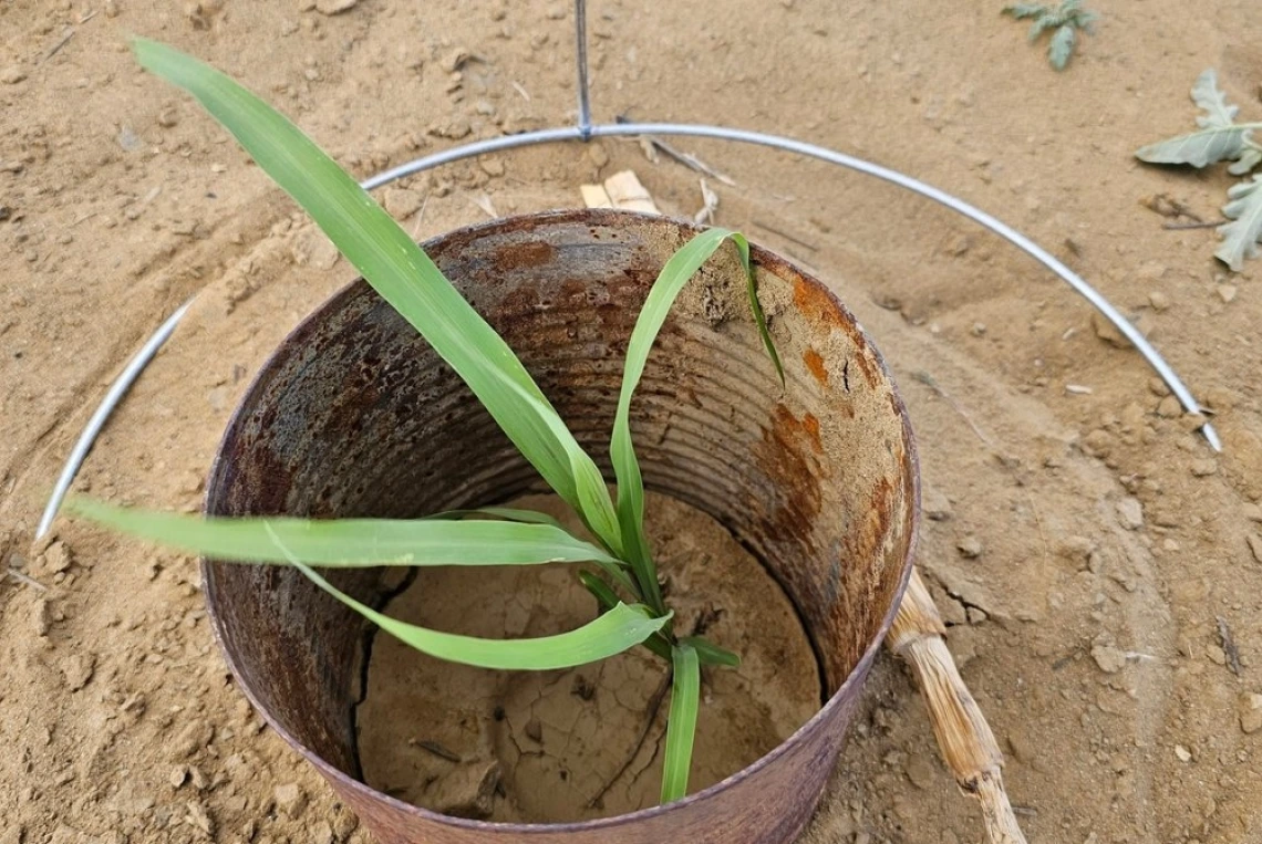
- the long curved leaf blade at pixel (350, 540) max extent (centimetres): 11.3
